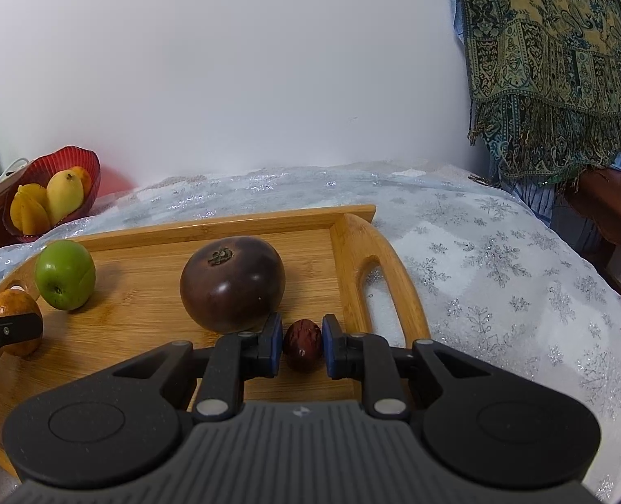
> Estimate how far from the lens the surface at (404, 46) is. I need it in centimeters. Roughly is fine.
approx. 45 cm
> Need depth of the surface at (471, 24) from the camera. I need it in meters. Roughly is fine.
approx. 0.38 m
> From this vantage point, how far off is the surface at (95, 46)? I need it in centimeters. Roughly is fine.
approx. 38 cm
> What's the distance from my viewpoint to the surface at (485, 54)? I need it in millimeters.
approx. 407 mm
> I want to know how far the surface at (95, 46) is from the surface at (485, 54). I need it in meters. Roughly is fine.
approx. 0.75 m
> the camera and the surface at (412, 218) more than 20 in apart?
no
